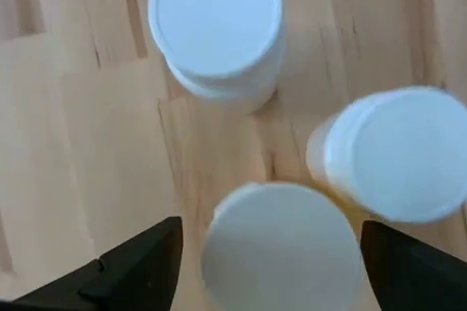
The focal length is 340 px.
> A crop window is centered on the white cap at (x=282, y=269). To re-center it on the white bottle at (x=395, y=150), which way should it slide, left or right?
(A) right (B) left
(A) right
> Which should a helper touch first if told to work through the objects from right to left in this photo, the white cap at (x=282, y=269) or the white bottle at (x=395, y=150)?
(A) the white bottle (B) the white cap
(A) the white bottle
